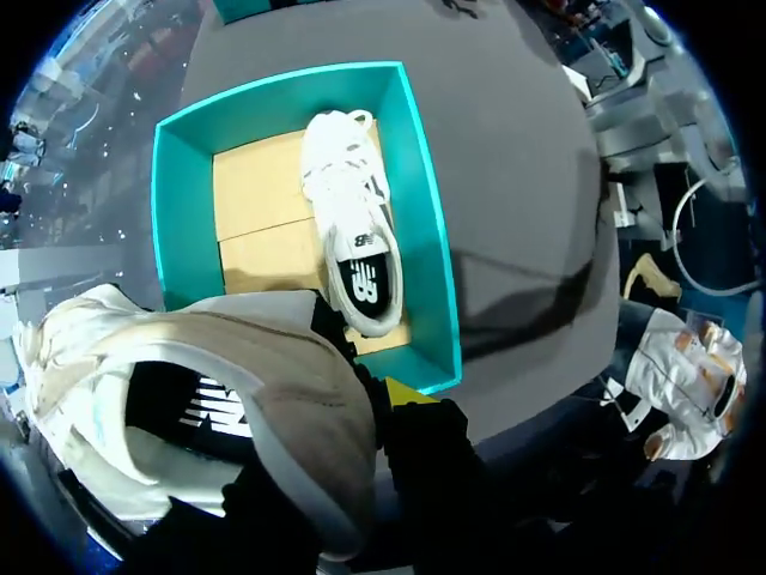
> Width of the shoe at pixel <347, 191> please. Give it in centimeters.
Roughly 7.5 cm.
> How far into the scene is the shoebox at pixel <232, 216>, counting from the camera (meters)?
Roughly 0.322 m.
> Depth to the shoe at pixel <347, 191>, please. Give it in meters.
Roughly 0.255 m.
